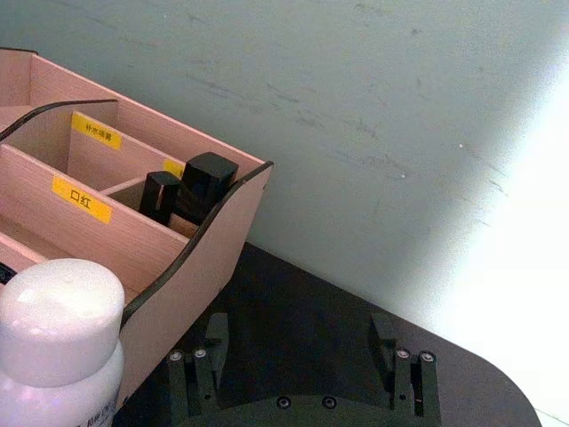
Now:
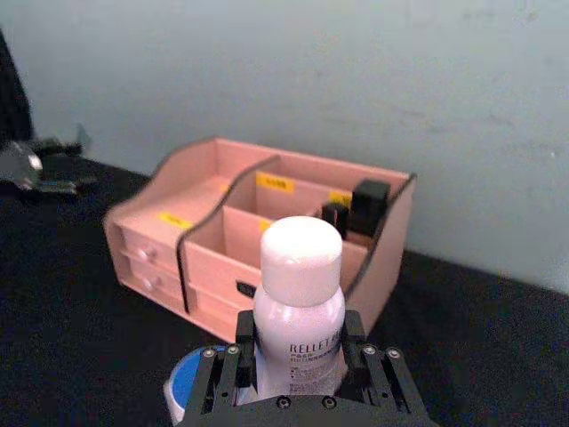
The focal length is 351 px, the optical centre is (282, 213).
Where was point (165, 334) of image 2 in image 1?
out of view
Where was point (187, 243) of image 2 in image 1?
out of view
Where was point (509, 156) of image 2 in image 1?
[367, 167]
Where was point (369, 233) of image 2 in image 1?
[197, 221]
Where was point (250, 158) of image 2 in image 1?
[77, 92]
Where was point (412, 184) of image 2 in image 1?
[267, 172]
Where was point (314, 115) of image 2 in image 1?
[178, 65]
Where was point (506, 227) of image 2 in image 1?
[349, 237]
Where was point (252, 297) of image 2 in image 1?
[6, 282]
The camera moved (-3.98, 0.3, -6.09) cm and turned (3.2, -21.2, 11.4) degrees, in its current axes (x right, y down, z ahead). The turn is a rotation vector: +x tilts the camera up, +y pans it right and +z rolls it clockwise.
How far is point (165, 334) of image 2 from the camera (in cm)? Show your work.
In image 1: out of view, so can't triangulate
Depth ≈ 34.8 cm
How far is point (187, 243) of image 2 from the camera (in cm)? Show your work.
In image 1: out of view, so can't triangulate
Depth ≈ 33.0 cm
